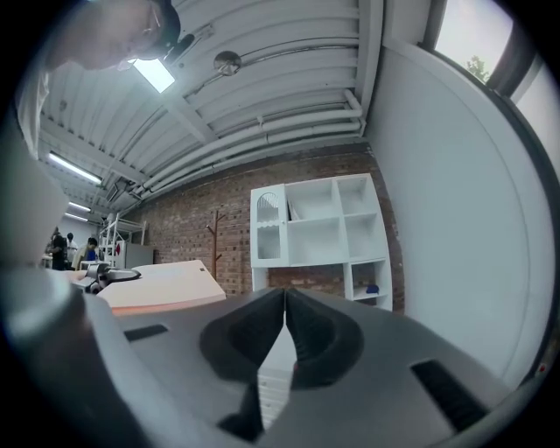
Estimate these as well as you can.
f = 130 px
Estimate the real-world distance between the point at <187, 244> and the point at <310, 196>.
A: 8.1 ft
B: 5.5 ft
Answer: B
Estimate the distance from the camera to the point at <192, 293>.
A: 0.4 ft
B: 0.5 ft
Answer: B
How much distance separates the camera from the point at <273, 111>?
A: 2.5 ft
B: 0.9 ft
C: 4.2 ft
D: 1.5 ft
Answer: C
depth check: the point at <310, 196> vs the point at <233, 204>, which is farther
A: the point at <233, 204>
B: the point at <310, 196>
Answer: A
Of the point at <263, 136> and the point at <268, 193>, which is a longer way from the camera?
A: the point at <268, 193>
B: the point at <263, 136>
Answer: B
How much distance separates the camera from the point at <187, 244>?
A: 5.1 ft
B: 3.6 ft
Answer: A
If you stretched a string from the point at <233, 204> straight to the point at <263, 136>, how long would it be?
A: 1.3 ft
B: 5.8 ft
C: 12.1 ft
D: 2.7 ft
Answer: D
